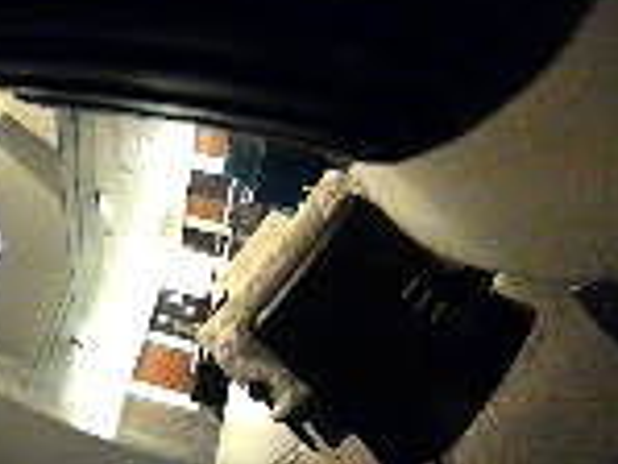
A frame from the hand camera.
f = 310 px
**Question:** What's the camera's distance to the spot at pixel (47, 196)?
A) 8.9 ft
B) 17.4 ft
C) 4.5 ft
**Answer:** A) 8.9 ft

**Question:** How far apart are the spot at pixel (47, 333) and the spot at pixel (284, 176) in real space, point to point?
A) 15.6 ft
B) 10.2 ft
**Answer:** B) 10.2 ft

**Question:** When you look at this photo, can you tell me which of the two, the spot at pixel (55, 130) or the spot at pixel (284, 176), is positioned farther away from the camera that took it?
A) the spot at pixel (55, 130)
B) the spot at pixel (284, 176)
**Answer:** A) the spot at pixel (55, 130)

**Question:** Is the camera closer to the spot at pixel (60, 159) than to the spot at pixel (255, 449)?
A) Yes
B) No
**Answer:** B) No

**Question:** The spot at pixel (6, 399) and the spot at pixel (47, 333): how much farther off is the second one?
A) 8.1 ft
B) 4.2 ft
C) 2.2 ft
D) 15.5 ft
**Answer:** B) 4.2 ft

**Question:** How distant is the spot at pixel (6, 399) from the spot at pixel (255, 449)?
A) 12.2 ft
B) 3.3 ft
C) 6.3 ft
D) 23.5 ft
**Answer:** C) 6.3 ft

**Question:** Tell me the distance between the spot at pixel (55, 130) and the spot at pixel (60, 159).
A) 1.2 ft
B) 0.8 ft
**Answer:** A) 1.2 ft

